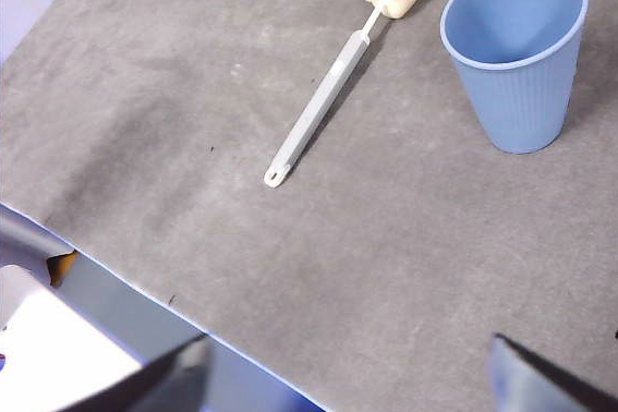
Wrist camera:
Q: Compared with the jaws, is the blue ribbed cup at x=510, y=39 on the left or the right? Tell me briefly.
A: Right, that's it.
Q: By how much should the gripper move forward to bring its tips level with the blue ribbed cup at x=510, y=39? A rough figure will do. Tell me briefly.
A: 10 in forward.
Q: Vertically, in the gripper's view, how far is the blue ribbed cup at x=510, y=39 from the jaws' center line? A rough figure will do. Tell me briefly.
A: 3 in up in the tool frame.
